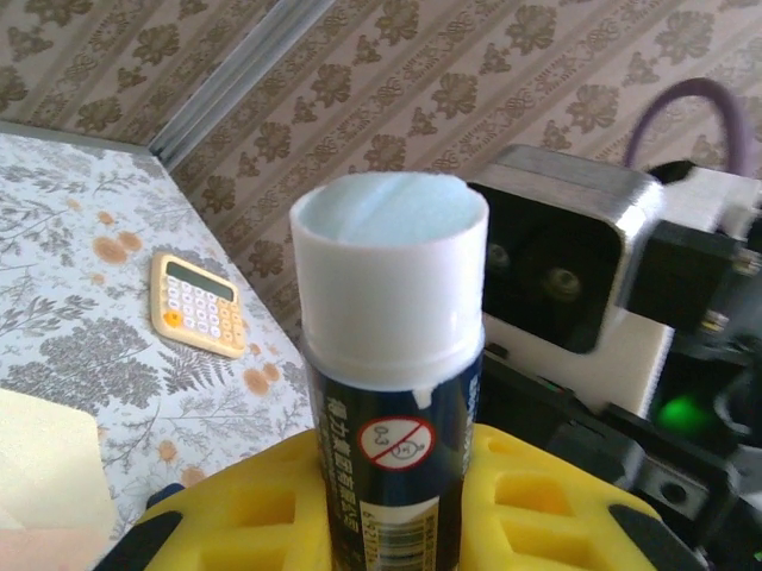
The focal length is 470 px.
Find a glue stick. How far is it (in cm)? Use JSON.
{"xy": [389, 244], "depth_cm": 4.9}
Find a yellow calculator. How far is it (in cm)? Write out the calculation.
Location: (194, 303)
Endpoints: (151, 290), (240, 318)
Apparent size = √((240 − 151)² + (318 − 290)²) = 93 px
Actual size ≈ 12.0 cm
Depth = focal length × actual size ÷ apparent size = 470 × 12.0 ÷ 93 = 60.6 cm
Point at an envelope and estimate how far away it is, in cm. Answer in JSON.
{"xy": [56, 506], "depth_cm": 34.1}
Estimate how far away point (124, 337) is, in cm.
48.5
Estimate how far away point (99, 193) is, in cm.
59.2
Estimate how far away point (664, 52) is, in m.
0.614
